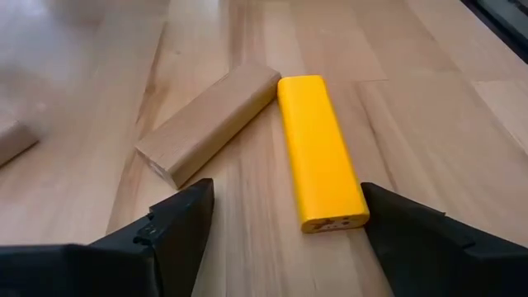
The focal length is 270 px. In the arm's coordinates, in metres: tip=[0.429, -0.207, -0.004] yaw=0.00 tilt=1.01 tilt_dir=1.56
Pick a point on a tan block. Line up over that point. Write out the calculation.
Tan block: at (208, 124)
Spot straight below the gripper: (290, 197)
Gap right in the picture ≈ -0.036 m
Gap up in the picture ≈ 0.028 m
Picture right, in the arm's axes = (cos(yaw), sin(yaw)) = (cos(0.00), sin(0.00)) = (1.000, 0.000)
Picture up, in the arm's axes = (-sin(yaw), cos(yaw)) = (0.000, 1.000)
Move = gap right × picture right + gap up × picture up = -0.036 × (1.000, 0.000) + 0.028 × (0.000, 1.000) = (-0.036, 0.028) m
New position = tip + move = (0.429, -0.207) + (-0.036, 0.028) = (0.393, -0.179) m
Distance to move = √((-0.036)² + 0.028²) = 0.046 m
Lined up already (within 0.02 m)? 0.046 ≥ 0.02, so no
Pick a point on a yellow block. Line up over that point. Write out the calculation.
Yellow block: at (319, 150)
Spot straight below the gripper: (290, 197)
Gap right in the picture ≈ 0.010 m
Gap up in the picture ≈ 0.012 m
Picture right, in the arm's axes = (cos(yaw), sin(yaw)) = (cos(0.00), sin(0.00)) = (1.000, 0.000)
Picture up, in the arm's axes = (-sin(yaw), cos(yaw)) = (0.000, 1.000)
Move = gap right × picture right + gap up × picture up = 0.010 × (1.000, 0.000) + 0.012 × (0.000, 1.000) = (0.010, 0.012) m
New position = tip + move = (0.429, -0.207) + (0.010, 0.012) = (0.439, -0.195) m
Distance to move = √(0.010² + 0.012²) = 0.016 m
Lined up already (within 0.02 m)? 0.016 < 0.02, so yes
